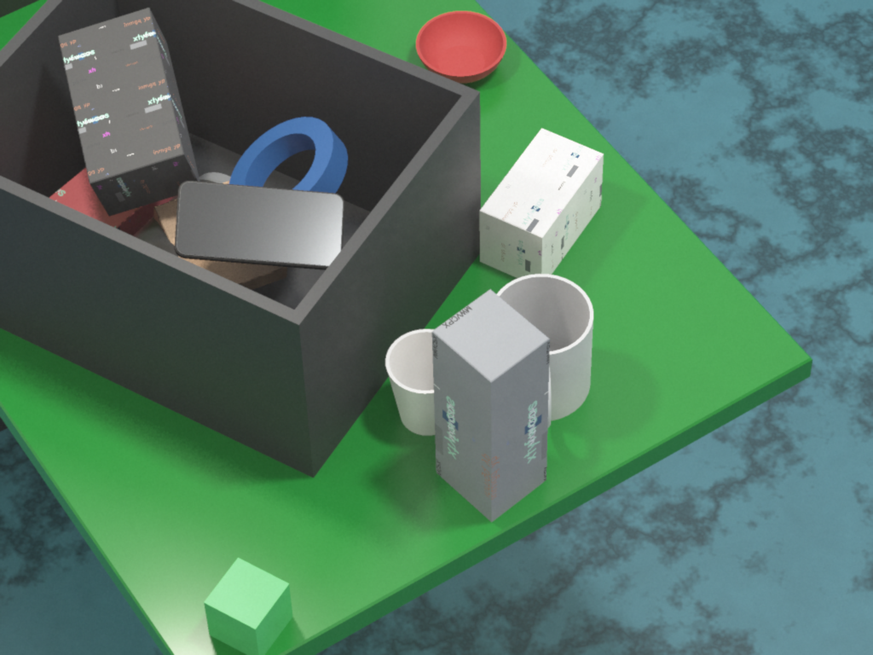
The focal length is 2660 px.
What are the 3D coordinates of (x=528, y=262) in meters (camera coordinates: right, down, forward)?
(0.085, -0.061, 2.469)

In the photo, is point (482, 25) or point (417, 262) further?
point (482, 25)

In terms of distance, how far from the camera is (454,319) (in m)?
2.207

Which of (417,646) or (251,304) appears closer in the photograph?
(251,304)

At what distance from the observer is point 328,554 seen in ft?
7.580

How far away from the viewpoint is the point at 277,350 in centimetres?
223.6

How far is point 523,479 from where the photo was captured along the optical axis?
7.611ft

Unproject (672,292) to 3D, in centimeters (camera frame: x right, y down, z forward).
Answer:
(22.0, -3.3, 248.4)

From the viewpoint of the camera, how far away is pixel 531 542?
307.9 cm

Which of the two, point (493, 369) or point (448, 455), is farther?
point (448, 455)

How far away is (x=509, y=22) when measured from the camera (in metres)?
3.598

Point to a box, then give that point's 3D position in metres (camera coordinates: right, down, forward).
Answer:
(128, 112), at (-0.273, -0.190, 2.353)

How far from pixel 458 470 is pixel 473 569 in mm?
754

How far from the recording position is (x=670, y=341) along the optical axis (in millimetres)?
2448

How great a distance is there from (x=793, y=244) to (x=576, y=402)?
1023 millimetres

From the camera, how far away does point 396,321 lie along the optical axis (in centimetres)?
239.0

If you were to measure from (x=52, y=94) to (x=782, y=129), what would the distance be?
50.40 inches

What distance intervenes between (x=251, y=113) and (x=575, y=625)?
793mm
